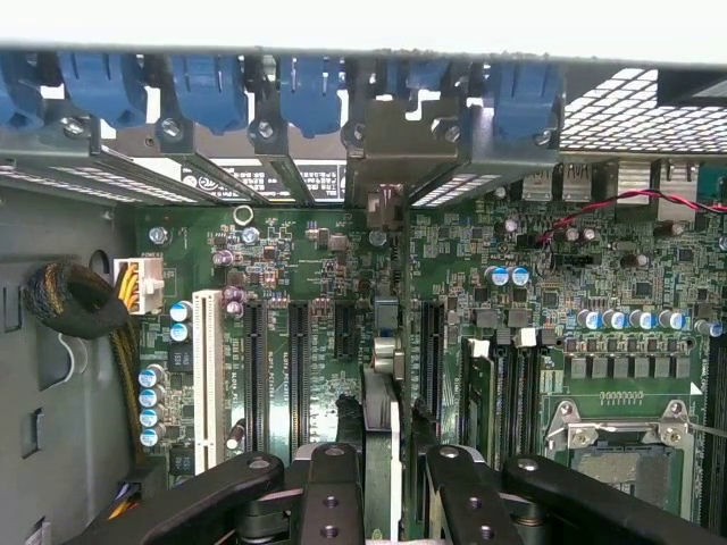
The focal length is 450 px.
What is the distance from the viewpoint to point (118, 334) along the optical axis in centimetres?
19.6

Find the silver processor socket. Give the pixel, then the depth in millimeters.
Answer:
(624, 454), 217 millimeters

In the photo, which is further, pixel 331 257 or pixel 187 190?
pixel 331 257

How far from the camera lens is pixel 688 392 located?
21.9 centimetres

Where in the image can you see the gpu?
[379, 391]

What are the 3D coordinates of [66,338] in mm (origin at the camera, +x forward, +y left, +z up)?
(158, 106, -22)

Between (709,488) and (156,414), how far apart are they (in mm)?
272

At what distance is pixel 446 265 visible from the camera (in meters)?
0.21

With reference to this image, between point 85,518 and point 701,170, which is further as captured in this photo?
point 701,170

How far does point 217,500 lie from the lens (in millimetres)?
84

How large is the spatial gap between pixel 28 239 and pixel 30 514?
0.09 m

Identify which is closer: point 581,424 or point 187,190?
point 187,190

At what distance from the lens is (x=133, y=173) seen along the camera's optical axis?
12.0 cm

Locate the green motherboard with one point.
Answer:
(307, 274)

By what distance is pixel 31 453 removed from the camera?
14.8cm

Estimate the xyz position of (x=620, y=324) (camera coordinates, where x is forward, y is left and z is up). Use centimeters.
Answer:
(21.2, -12.3, -2.2)

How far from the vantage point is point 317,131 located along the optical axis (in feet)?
0.30

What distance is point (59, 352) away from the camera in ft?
0.52

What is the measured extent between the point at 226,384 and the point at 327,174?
4.25 inches

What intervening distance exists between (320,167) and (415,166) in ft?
0.33
